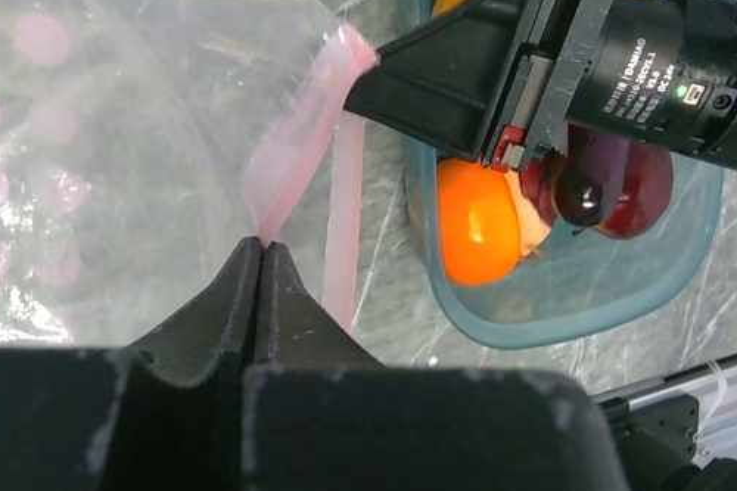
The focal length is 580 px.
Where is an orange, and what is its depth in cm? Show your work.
Pixel: (479, 229)
Opposite edges: (439, 224), (518, 219)
Span in pixels = sqrt((518 - 439)^2 + (224 - 219)^2) = 79 px
True span: about 5.1 cm
Distance = focal length * true span / span in pixels = 580 * 5.1 / 79 = 37.4 cm
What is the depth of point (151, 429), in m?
0.043
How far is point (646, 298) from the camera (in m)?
0.412
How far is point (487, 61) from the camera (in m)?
0.229
